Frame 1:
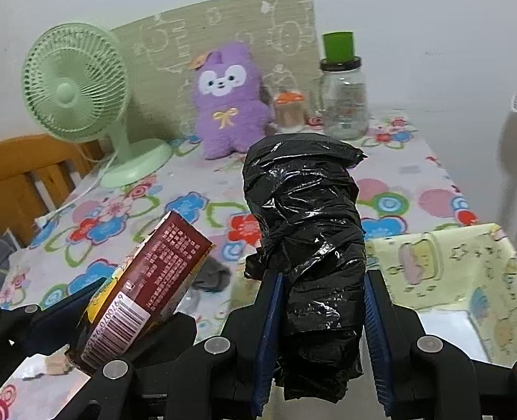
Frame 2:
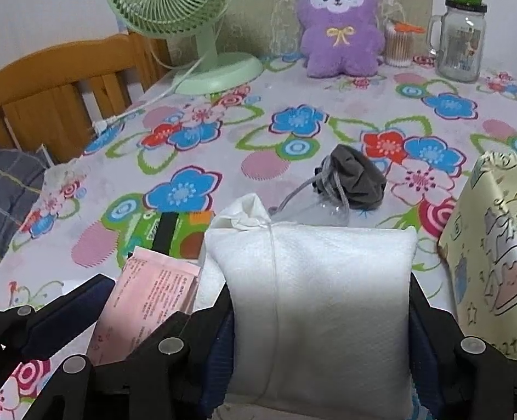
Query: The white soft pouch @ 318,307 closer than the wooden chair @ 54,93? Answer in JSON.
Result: {"value": true}
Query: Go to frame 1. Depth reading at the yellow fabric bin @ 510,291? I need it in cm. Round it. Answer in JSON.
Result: {"value_cm": 17}
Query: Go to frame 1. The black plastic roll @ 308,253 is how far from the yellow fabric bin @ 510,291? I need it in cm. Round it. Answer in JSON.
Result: {"value_cm": 16}
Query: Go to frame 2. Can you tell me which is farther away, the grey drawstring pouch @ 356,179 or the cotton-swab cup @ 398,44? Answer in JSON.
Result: {"value": "cotton-swab cup"}
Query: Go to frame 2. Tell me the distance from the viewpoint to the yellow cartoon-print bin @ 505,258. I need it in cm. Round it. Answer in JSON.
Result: {"value_cm": 12}
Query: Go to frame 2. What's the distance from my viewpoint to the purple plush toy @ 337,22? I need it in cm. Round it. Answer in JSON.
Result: {"value_cm": 47}
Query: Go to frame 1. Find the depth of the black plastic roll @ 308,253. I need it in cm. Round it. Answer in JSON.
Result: {"value_cm": 12}
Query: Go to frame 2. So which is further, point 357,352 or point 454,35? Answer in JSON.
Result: {"value": "point 454,35"}
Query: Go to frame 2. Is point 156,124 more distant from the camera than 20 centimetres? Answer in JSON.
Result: {"value": true}
